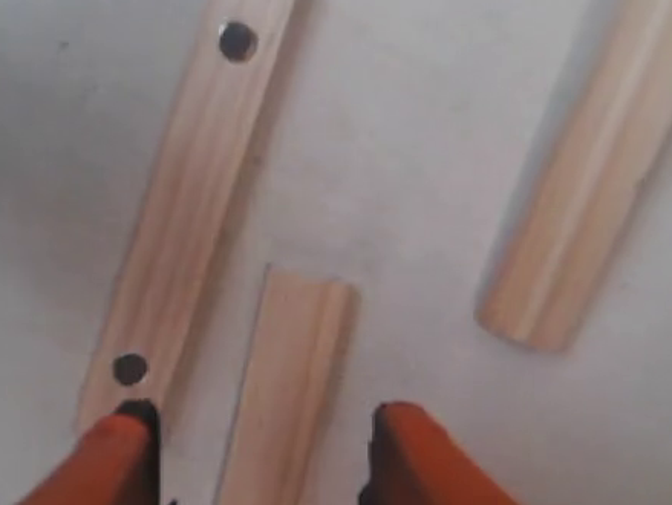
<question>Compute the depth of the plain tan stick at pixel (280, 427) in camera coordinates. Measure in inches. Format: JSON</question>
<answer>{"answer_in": 6.6}</answer>
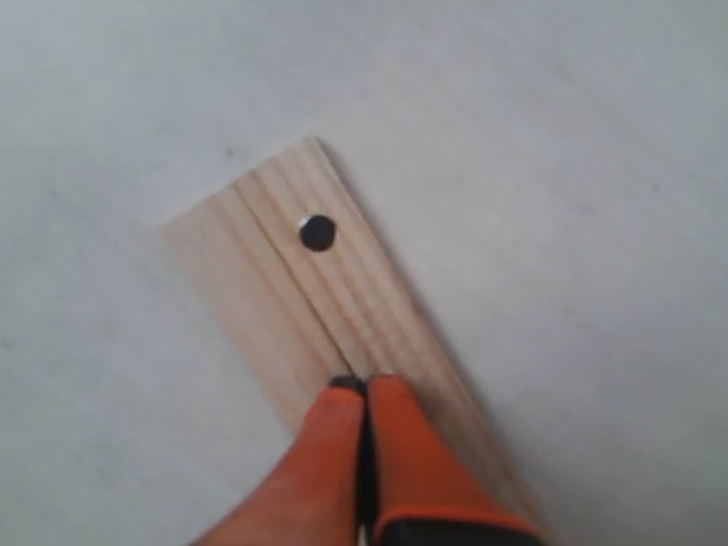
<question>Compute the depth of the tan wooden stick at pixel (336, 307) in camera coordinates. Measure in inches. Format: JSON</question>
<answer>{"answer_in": 5.1}</answer>
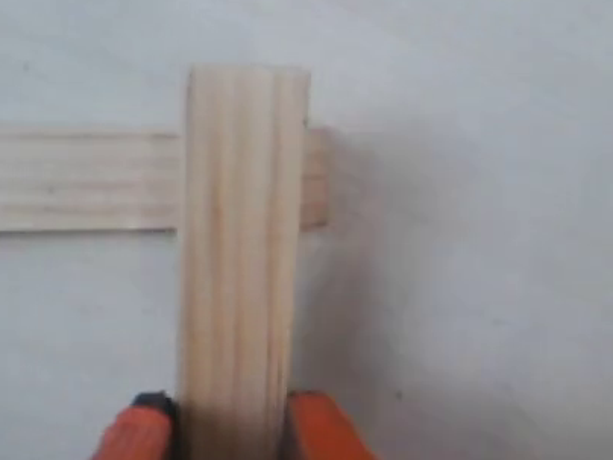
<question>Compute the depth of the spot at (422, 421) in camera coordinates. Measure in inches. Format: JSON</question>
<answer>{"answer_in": 5.8}</answer>
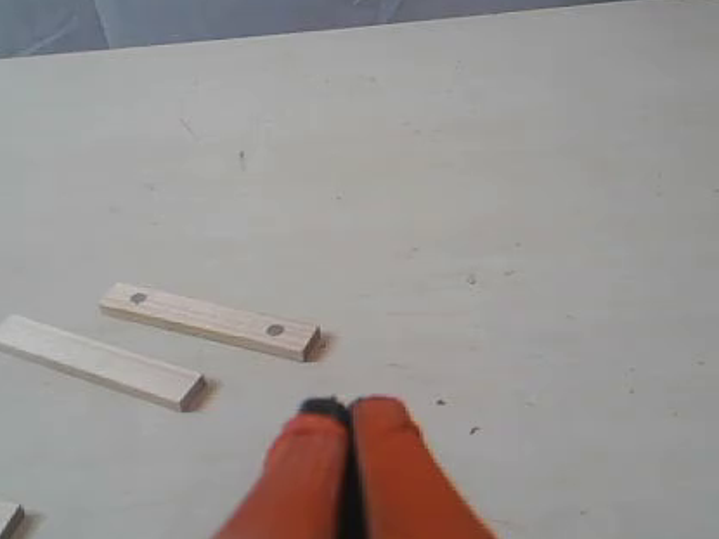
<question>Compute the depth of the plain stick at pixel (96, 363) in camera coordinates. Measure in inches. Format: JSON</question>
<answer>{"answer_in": 15.0}</answer>
